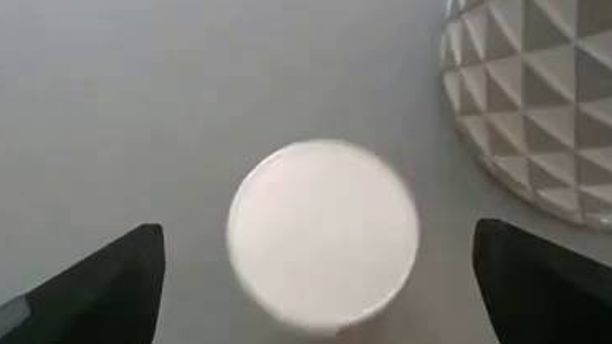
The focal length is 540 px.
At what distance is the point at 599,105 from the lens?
0.402 feet

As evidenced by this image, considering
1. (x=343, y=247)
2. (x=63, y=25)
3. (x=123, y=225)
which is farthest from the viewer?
(x=63, y=25)

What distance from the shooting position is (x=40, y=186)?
8.49 inches

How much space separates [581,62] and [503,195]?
0.086 metres

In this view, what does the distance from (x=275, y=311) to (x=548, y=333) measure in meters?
0.064

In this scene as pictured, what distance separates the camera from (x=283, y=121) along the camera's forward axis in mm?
215

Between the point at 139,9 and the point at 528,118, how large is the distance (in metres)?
0.174

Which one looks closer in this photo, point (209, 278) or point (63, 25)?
point (209, 278)

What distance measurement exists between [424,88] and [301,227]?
0.335 ft

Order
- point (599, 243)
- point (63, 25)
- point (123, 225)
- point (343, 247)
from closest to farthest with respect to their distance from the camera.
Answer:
point (343, 247)
point (599, 243)
point (123, 225)
point (63, 25)

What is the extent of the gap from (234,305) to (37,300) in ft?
0.408

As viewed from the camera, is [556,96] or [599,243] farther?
[599,243]

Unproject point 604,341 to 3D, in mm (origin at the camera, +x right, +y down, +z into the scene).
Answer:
(39, 22, 73)

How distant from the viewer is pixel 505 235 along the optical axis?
0.097 meters

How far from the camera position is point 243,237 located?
0.448ft

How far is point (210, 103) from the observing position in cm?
22.1

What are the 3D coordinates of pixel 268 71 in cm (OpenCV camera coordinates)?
(-1.6, -4.2, 22.3)

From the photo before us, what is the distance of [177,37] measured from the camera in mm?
233

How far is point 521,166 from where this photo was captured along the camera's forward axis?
0.169 m

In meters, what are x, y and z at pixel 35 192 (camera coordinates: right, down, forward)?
(-0.111, 0.008, 0.215)

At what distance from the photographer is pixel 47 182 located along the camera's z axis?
0.709 ft

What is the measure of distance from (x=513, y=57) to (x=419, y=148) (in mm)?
72

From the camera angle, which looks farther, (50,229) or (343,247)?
(50,229)
